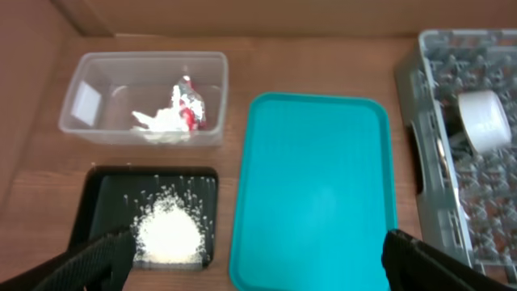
How far past the fingertips, in the pointing direction, is the teal tray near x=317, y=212? In centimeters, please. No need to be exact.
33 cm
Is the teal tray found on the right side of the jaws from the camera's view? Reply YES or NO.
YES
